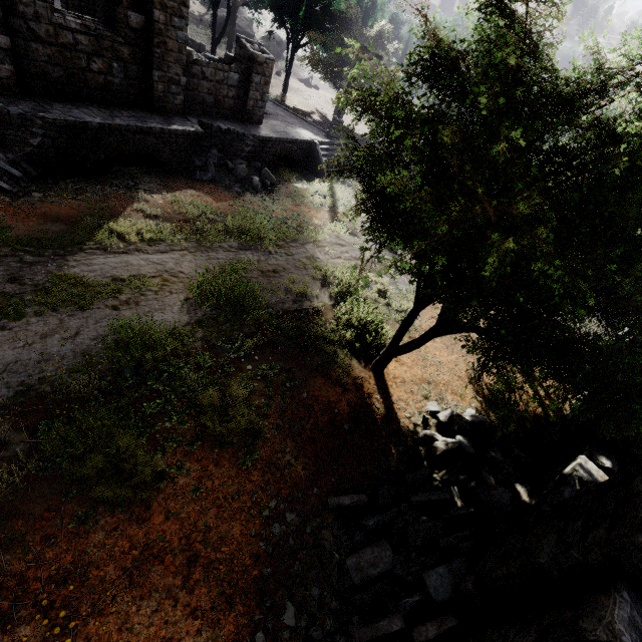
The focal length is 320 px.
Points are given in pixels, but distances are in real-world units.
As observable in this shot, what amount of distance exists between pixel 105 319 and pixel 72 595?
14.5 feet

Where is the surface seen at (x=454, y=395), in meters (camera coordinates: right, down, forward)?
(3.68, 2.06, 8.83)

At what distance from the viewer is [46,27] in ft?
29.7

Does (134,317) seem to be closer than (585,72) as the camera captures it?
No

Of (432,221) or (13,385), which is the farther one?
(13,385)

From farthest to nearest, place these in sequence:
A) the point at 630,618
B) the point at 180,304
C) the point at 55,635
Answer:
the point at 180,304 > the point at 55,635 > the point at 630,618

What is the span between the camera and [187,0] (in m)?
10.9

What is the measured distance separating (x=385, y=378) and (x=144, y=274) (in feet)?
21.3

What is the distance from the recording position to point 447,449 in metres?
6.72

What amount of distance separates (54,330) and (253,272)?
497 cm

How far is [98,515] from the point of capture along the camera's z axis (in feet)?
13.8

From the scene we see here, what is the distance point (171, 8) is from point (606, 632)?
17.0 metres

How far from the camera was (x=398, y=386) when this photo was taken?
8258 millimetres

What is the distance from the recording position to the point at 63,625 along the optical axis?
3439mm

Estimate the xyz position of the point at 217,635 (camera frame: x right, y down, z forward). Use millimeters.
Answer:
(-1229, 3724, 3801)

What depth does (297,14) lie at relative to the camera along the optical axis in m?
27.8

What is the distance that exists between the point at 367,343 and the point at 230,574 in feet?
19.2

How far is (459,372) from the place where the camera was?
9742 mm

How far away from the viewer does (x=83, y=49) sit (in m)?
9.92

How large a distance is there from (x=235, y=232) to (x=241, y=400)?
21.9 ft

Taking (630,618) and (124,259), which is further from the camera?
(124,259)

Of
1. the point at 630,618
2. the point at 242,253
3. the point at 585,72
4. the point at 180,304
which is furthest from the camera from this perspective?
the point at 242,253

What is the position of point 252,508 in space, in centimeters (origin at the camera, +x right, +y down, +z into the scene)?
(-106, 287, 493)
